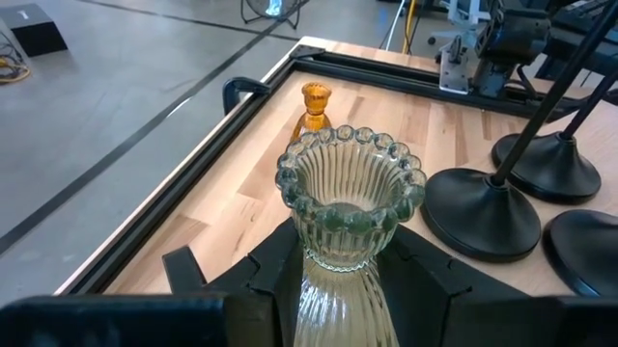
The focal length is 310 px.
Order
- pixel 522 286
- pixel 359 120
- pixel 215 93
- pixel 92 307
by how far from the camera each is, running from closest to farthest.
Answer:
pixel 92 307
pixel 522 286
pixel 359 120
pixel 215 93

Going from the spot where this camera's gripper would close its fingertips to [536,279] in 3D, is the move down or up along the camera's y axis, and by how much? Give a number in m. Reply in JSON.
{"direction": "down", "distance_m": 0.034}

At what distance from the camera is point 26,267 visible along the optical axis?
1.21m

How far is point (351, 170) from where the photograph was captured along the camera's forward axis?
0.10m

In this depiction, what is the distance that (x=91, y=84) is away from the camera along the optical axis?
2.16 meters

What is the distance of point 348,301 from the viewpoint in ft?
0.32

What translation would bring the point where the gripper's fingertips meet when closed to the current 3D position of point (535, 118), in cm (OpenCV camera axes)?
(9.4, -4.6, 3.4)

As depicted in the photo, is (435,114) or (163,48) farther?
(163,48)

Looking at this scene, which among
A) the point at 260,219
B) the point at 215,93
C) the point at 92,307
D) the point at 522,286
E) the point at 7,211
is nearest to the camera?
the point at 92,307

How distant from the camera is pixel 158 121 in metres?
1.90

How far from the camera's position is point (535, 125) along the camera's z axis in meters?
0.14

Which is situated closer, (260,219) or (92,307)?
(92,307)

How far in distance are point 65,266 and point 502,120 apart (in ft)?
5.06

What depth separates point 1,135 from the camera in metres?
1.74

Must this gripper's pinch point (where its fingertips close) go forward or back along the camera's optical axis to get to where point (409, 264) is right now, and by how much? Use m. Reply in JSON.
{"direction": "back", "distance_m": 0.033}

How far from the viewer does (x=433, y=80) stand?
1.986 feet

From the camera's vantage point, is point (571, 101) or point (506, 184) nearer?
point (506, 184)

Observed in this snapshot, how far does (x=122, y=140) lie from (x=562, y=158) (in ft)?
6.58

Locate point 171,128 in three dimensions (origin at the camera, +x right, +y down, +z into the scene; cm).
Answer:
(-83.6, -28.5, 185.7)

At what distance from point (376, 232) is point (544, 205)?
17.8 centimetres

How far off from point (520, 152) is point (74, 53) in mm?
3174

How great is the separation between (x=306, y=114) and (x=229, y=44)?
8.502 ft

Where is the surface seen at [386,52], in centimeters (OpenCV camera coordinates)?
(16.7, -27.6, 69.4)

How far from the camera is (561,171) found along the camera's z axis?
200 mm

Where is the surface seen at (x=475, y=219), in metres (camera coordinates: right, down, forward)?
(0.089, 0.023, 0.170)

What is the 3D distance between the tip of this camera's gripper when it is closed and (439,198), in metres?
0.10

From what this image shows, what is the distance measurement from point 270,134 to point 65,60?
2.75 meters
